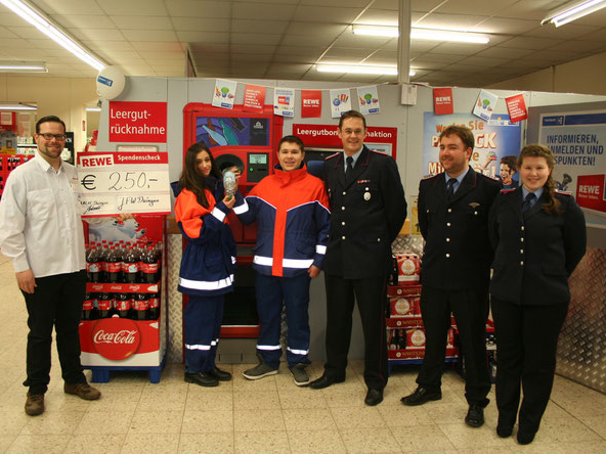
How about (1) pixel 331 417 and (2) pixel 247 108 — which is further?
(2) pixel 247 108

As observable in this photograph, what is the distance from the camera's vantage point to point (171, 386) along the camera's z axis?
3.48 meters

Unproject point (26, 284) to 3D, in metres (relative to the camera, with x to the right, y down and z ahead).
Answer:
(-1.58, 0.33, 2.84)

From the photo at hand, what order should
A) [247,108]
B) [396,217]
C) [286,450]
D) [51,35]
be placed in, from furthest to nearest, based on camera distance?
1. [51,35]
2. [247,108]
3. [396,217]
4. [286,450]

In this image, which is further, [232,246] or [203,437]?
[232,246]

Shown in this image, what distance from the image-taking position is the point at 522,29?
8082 millimetres

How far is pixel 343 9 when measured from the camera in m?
7.24

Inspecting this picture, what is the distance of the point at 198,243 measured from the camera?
3.34m

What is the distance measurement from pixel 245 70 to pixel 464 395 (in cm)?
994

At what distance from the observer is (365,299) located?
3.27m

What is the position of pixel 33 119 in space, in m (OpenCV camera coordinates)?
(-6.24, -2.50, 11.49)

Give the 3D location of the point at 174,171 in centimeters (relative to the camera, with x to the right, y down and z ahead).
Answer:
(-99, -43, 386)

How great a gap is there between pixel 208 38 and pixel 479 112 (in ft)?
20.2

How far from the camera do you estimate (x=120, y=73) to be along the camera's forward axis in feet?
12.2

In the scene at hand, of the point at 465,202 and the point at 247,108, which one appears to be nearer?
the point at 465,202

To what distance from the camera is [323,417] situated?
3076 millimetres

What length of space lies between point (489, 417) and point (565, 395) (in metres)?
0.76

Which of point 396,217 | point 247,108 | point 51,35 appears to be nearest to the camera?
point 396,217

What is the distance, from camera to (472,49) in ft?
30.9

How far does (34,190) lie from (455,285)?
8.33 feet

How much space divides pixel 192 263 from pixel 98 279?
72 centimetres

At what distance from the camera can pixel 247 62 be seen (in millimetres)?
10915

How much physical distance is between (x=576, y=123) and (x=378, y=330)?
2141mm
